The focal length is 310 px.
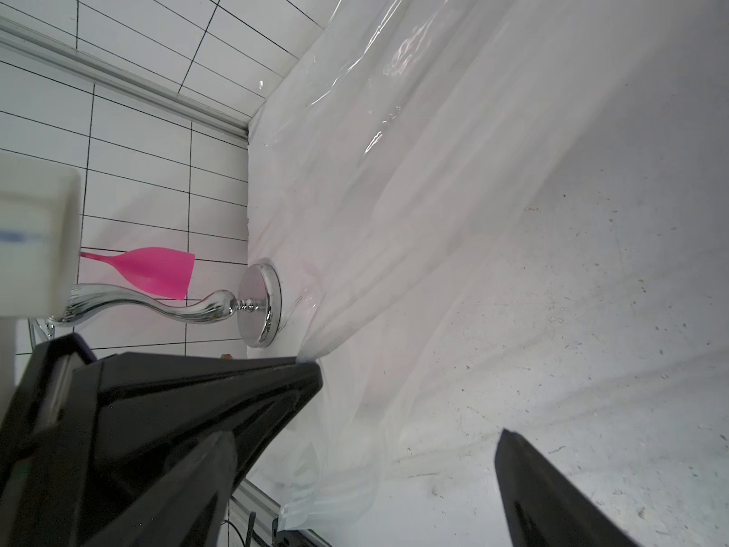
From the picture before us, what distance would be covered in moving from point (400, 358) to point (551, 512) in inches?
10.73

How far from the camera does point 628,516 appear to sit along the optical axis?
0.624 ft

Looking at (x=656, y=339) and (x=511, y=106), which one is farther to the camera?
(x=511, y=106)

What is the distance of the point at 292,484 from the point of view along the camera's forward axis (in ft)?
1.576

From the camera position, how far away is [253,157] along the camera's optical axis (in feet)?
2.322

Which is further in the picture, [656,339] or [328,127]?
[328,127]

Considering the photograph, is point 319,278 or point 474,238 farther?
point 319,278

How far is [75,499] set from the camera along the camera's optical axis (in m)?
0.084

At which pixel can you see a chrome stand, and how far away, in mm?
(263, 303), 560 mm

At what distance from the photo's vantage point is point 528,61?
257 mm

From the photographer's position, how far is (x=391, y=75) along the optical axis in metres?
0.385

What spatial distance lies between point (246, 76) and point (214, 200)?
24.7 centimetres

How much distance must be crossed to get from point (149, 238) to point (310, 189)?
1.144 ft

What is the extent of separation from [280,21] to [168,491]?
608mm

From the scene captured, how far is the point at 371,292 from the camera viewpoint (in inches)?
14.62

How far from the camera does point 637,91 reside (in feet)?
0.663

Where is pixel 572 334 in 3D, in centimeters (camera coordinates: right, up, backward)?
(15.1, -4.1, -22.0)

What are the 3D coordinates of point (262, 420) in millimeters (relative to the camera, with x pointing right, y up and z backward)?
(-46, -61, -138)
